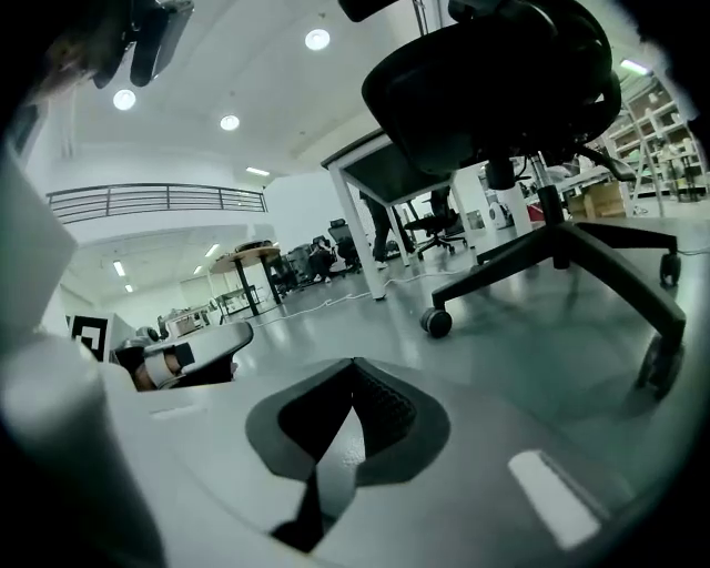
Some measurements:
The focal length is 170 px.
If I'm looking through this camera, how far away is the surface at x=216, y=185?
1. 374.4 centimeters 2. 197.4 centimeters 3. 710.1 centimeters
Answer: 1. 374.4 centimeters
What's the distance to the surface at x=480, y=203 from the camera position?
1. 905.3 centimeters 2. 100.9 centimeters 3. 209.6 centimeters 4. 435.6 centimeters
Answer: 4. 435.6 centimeters
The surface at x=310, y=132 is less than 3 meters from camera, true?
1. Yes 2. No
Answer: 2. No
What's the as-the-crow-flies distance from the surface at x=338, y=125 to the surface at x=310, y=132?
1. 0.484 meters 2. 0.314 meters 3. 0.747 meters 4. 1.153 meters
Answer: 4. 1.153 meters
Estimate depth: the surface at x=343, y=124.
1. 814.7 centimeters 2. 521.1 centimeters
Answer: 2. 521.1 centimeters
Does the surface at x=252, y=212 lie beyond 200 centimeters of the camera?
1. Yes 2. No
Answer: 1. Yes
